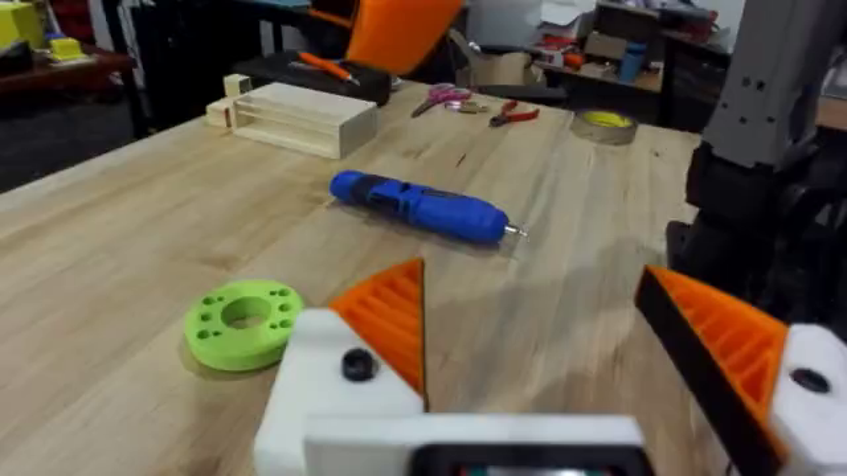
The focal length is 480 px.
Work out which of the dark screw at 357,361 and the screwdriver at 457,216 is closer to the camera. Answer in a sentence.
Between the screwdriver at 457,216 and the dark screw at 357,361, the nearer to the camera turns out to be the dark screw.

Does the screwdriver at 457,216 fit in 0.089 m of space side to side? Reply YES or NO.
YES.

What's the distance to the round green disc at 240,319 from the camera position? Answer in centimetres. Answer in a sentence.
From where the picture was taken, the round green disc at 240,319 is about 39 cm away.

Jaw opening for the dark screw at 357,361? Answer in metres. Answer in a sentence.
Side to side, the width of the dark screw at 357,361 is about 0.01 m.

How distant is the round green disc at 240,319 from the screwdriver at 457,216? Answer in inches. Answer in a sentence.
The vector from the screwdriver at 457,216 to the round green disc at 240,319 has a length of 9 in.

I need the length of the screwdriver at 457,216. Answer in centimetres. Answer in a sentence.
The longest side of the screwdriver at 457,216 is approximately 23 cm.

